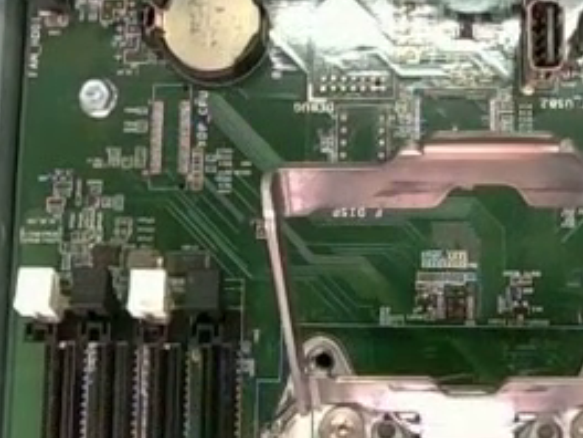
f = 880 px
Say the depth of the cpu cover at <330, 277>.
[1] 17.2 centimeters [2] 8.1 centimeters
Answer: [1]
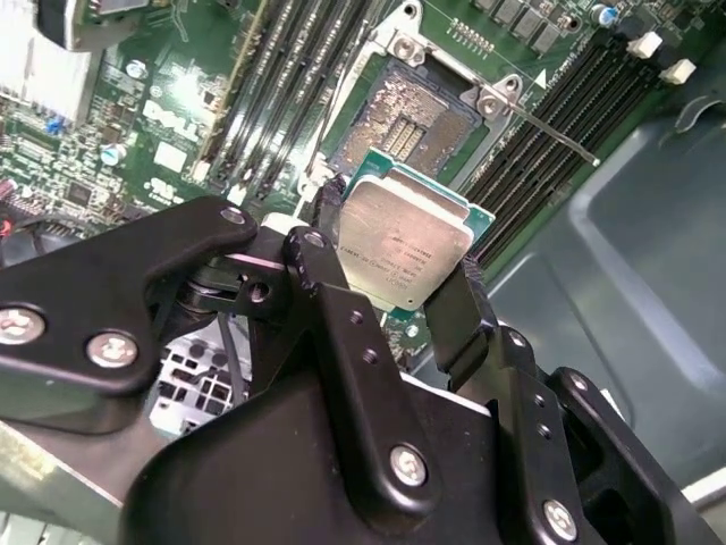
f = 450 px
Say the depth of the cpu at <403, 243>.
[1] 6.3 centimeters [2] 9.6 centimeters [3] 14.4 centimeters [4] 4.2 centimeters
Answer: [3]
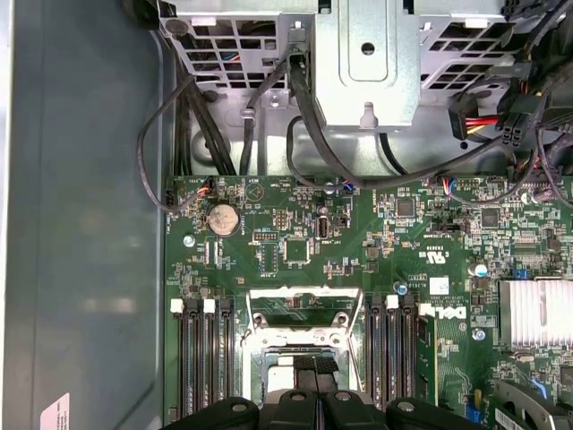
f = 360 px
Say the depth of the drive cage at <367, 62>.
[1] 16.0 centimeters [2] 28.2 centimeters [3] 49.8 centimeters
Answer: [1]
